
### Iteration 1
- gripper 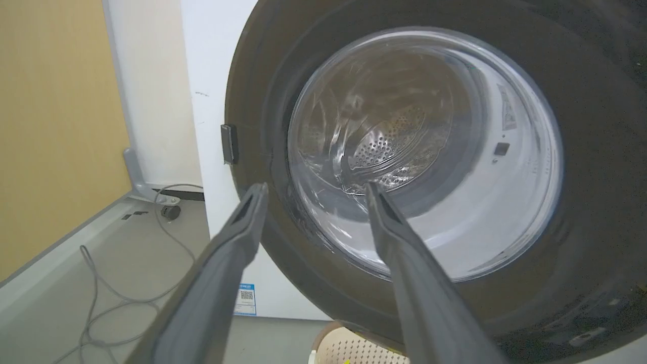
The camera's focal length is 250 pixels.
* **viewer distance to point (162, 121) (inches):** 36
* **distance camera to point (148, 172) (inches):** 40
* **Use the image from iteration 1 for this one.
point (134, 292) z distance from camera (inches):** 26

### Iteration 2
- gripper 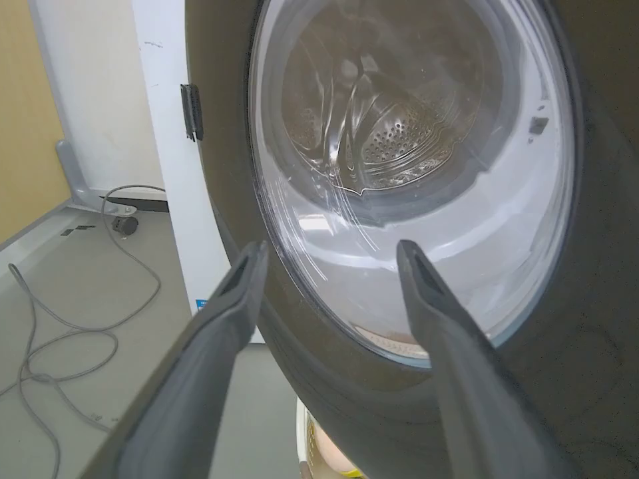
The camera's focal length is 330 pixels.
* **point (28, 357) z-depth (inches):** 25
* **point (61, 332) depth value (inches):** 27
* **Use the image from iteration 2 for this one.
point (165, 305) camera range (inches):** 30

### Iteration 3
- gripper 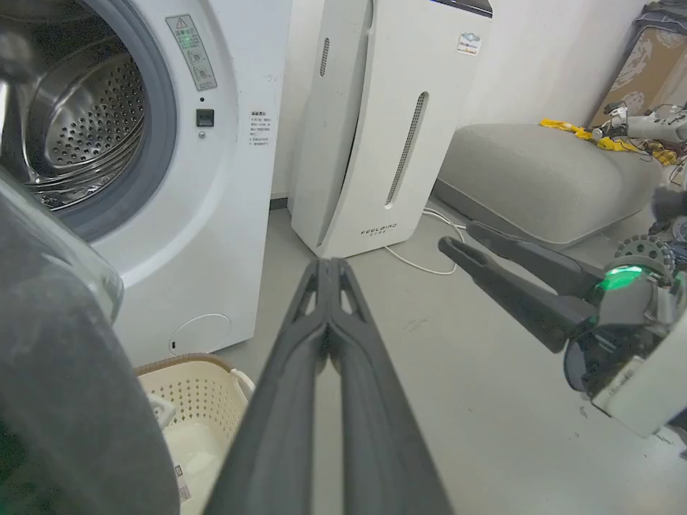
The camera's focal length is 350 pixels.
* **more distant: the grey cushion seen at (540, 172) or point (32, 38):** grey cushion seen at (540, 172)
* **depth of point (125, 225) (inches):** 18
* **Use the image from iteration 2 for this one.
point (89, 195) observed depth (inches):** 40

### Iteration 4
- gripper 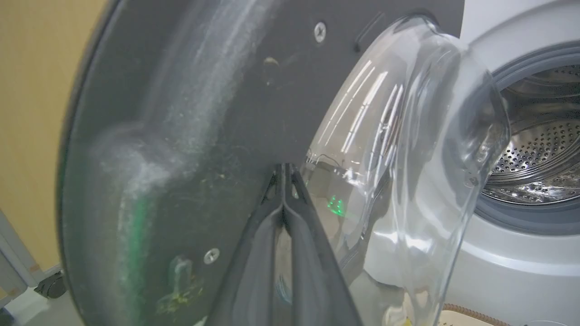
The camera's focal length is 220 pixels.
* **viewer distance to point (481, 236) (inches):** 18
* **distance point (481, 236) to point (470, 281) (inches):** 5
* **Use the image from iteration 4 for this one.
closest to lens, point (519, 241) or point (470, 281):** point (519, 241)
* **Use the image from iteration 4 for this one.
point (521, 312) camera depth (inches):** 18
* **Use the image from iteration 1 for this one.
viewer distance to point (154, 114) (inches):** 35
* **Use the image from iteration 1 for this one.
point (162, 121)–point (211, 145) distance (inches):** 27
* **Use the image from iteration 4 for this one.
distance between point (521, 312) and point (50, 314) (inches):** 47
